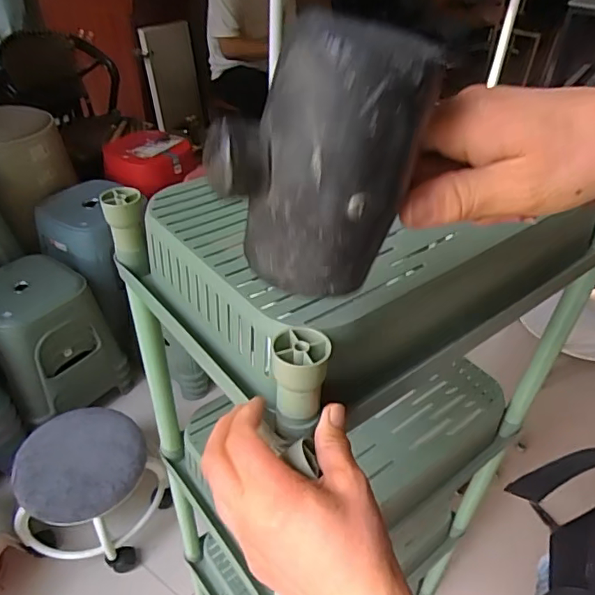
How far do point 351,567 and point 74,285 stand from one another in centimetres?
140.3

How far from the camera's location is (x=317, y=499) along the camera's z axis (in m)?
0.27

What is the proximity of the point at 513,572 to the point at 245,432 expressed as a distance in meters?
1.19

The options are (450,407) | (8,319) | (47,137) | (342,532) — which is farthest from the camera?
(47,137)

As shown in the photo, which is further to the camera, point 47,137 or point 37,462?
point 47,137

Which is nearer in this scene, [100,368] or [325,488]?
[325,488]

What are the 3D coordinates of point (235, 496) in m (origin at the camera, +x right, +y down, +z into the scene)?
(-0.034, 0.110, 0.281)

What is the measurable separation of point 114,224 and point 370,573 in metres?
0.36

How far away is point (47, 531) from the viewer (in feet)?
4.14

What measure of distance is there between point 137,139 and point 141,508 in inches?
52.90

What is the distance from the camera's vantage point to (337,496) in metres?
0.27

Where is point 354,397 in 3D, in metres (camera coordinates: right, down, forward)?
(0.042, 0.074, 0.379)

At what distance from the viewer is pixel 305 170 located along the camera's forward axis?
20.2cm

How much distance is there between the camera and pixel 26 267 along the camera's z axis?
1534mm

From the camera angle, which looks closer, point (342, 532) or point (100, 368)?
point (342, 532)

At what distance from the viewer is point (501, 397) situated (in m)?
0.74

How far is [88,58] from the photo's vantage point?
2463 mm

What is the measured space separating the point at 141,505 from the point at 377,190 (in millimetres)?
1334

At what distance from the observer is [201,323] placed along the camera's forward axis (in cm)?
42.1

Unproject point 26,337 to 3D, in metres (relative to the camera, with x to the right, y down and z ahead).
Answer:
(-0.723, 0.109, 1.369)

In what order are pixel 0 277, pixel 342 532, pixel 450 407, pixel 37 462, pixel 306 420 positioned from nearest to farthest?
1. pixel 342 532
2. pixel 306 420
3. pixel 450 407
4. pixel 37 462
5. pixel 0 277

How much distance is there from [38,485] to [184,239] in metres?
1.01

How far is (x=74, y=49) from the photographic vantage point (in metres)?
2.42
